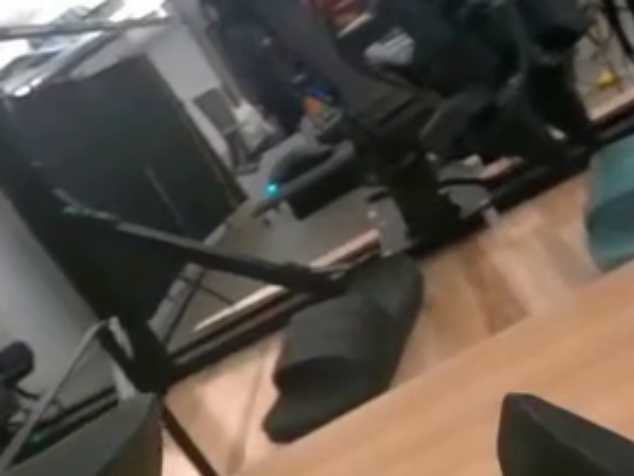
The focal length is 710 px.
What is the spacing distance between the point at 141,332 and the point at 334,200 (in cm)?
47.5

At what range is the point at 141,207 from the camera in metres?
5.195

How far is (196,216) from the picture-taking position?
558.5 cm

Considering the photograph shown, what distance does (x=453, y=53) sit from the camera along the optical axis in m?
0.579

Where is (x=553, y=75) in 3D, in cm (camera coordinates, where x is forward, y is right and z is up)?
(59.1, 18.6, 12.7)

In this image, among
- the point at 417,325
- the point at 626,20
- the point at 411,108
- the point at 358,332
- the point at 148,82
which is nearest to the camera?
the point at 358,332

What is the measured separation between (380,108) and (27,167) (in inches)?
14.82

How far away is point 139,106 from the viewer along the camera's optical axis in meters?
5.374

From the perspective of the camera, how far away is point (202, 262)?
0.786 meters

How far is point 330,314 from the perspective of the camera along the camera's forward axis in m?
0.586

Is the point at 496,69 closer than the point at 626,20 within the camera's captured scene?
Yes

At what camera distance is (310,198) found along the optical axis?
1.167 m

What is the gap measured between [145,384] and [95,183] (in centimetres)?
435.1

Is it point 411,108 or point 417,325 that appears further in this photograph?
point 411,108

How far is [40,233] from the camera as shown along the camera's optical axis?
76.5 cm

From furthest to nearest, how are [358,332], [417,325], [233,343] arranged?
[233,343]
[417,325]
[358,332]

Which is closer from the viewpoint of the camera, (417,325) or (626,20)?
(417,325)

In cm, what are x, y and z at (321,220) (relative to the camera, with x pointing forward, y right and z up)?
(123.1, 0.5, 2.8)

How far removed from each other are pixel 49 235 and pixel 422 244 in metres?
0.403

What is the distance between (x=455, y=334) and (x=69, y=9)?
472.7cm

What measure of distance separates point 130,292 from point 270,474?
0.428 metres

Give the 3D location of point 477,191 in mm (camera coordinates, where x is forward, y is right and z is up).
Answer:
(764, 165, 46)

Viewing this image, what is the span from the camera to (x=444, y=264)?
2.341 ft
